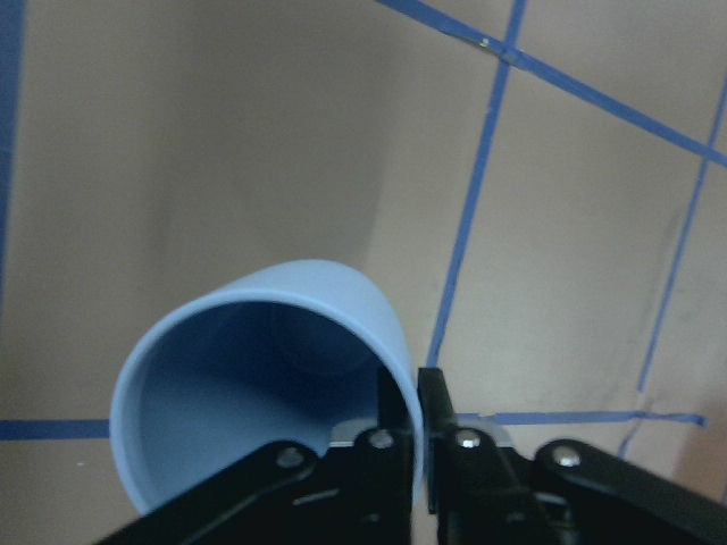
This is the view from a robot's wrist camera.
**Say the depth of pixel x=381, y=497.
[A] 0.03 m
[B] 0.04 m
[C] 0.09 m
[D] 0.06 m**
[C] 0.09 m

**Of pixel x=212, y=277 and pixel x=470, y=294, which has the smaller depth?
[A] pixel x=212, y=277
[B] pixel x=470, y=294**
[A] pixel x=212, y=277

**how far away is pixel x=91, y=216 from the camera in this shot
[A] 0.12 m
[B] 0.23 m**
[B] 0.23 m

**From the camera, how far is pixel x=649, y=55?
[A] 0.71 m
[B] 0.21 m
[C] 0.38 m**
[C] 0.38 m

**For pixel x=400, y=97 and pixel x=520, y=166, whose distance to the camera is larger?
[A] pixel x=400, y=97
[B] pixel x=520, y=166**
[B] pixel x=520, y=166

